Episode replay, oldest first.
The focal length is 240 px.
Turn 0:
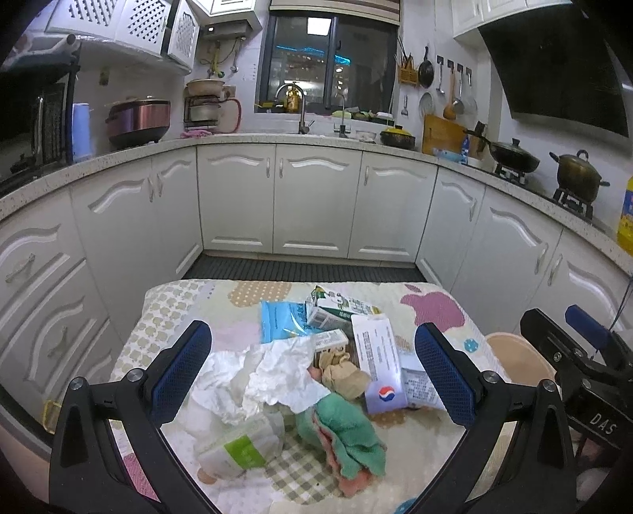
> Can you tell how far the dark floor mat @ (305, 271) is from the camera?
Depth: 144.5 cm.
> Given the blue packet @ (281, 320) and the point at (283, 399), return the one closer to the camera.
The point at (283, 399).
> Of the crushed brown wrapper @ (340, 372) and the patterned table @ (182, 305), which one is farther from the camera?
The patterned table sits farther back.
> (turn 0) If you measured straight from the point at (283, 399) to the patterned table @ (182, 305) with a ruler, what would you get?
Close to 26.3 cm.
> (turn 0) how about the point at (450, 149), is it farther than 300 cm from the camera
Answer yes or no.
No
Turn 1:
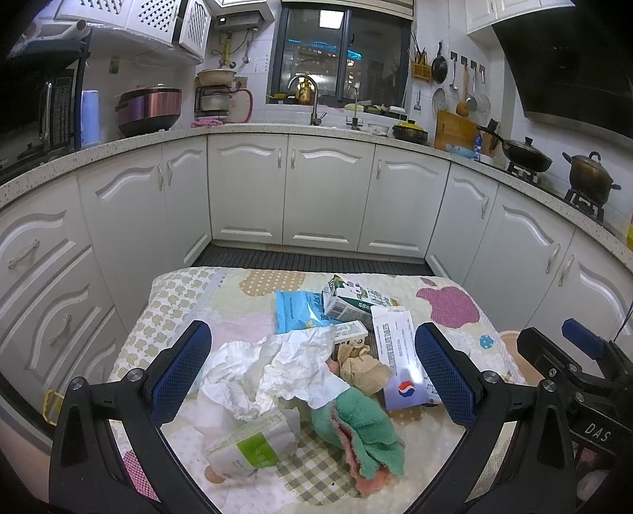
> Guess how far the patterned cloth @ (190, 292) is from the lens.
I'd estimate 36.4 cm.
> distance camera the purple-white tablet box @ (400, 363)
About 23.5 cm.
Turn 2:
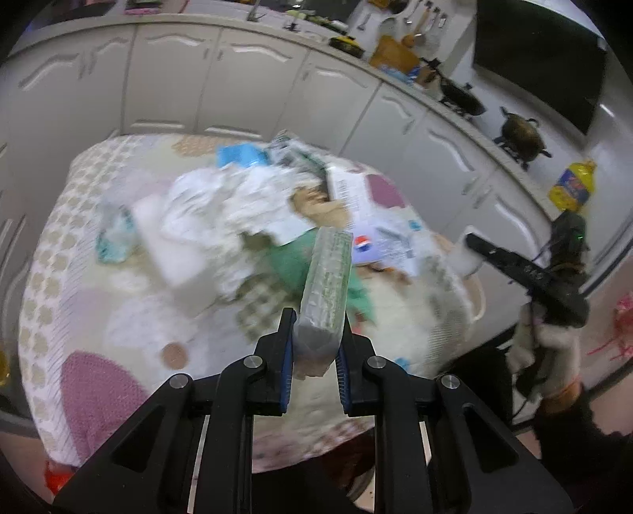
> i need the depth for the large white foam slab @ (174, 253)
13.5 cm or so.
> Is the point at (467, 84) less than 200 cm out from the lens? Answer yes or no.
Yes
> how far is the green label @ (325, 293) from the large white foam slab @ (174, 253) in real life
About 10.0 cm.
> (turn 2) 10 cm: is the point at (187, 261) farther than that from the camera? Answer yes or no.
Yes
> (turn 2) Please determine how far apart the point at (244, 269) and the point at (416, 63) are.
Somewhere around 182.4 cm.
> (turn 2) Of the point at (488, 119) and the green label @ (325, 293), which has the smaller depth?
The green label @ (325, 293) is closer.
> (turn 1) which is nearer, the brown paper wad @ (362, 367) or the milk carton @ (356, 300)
Going with the brown paper wad.
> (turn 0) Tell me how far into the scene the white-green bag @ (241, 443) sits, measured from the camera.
It's about 15.4 cm away.
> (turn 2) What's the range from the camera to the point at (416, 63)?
Roughly 115.6 cm.
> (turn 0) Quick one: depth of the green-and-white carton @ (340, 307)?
Estimated at 30.9 cm.
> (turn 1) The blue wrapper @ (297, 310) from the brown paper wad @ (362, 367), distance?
Around 11.6 cm, point to point.
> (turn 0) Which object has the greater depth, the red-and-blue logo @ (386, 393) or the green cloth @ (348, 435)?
The red-and-blue logo is the farther one.
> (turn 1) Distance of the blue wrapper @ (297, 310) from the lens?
That's 30.0 cm.
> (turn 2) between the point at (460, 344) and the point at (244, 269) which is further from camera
The point at (460, 344) lies farther out.
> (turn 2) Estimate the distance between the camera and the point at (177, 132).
Looks like 107.4 cm.
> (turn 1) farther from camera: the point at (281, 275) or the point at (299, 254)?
The point at (299, 254) is more distant.
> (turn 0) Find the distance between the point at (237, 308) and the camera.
Looks like 38.2 cm.
